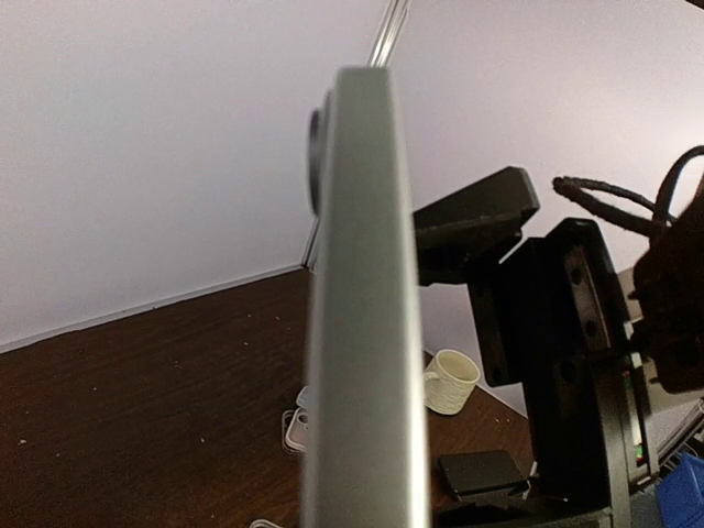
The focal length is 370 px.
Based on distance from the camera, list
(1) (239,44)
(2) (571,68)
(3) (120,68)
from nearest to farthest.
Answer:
1. (3) (120,68)
2. (1) (239,44)
3. (2) (571,68)

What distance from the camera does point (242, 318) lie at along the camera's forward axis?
696mm

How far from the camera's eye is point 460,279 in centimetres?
16.2

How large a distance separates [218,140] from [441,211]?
0.60 m

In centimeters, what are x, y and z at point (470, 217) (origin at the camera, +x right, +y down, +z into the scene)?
(3.6, -1.9, 11.7)

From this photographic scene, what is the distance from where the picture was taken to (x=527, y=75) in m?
0.62

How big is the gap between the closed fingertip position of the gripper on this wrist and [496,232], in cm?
8.8

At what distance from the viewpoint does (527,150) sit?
26.10 inches

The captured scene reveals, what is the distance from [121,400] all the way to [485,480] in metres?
0.56

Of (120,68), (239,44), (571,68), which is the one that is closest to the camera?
(120,68)

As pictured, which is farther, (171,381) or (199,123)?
(199,123)

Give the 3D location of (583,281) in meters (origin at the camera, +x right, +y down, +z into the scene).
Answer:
(0.078, 0.002, 0.114)

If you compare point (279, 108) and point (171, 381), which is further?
point (279, 108)

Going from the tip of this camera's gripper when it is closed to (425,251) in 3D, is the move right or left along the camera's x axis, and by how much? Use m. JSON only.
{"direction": "right", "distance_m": 0.024}

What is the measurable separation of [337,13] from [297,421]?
2.537ft

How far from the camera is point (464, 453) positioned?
1.778 feet

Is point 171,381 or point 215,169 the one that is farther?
point 215,169

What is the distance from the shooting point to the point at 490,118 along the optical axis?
0.69 meters

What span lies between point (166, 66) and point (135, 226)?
267 mm

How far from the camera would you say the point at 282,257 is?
91.6 cm

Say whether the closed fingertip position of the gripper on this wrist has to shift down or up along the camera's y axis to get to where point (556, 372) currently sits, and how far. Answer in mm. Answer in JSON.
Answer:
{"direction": "up", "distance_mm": 19}

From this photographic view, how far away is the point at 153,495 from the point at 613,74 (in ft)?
3.24

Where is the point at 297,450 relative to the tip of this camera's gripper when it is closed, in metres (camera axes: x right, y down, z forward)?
(-0.089, 0.187, 0.372)

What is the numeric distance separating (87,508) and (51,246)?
0.38 meters

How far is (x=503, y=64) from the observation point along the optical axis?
64.8cm

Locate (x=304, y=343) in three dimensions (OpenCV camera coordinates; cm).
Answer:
(-11.0, 13.0, 69.3)

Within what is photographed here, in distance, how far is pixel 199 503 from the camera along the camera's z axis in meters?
0.35
